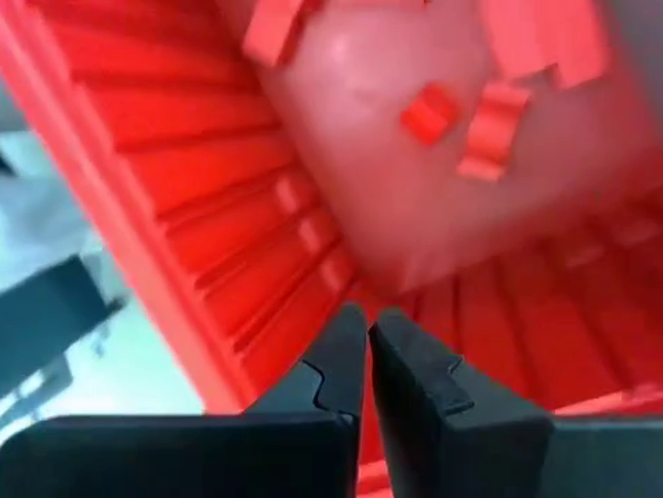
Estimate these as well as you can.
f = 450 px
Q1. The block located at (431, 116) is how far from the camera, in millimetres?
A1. 254mm

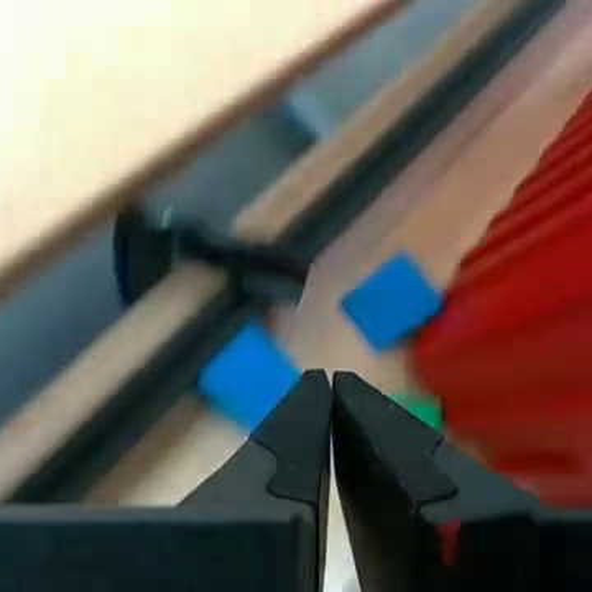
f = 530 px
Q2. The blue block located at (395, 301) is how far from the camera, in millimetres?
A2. 247mm

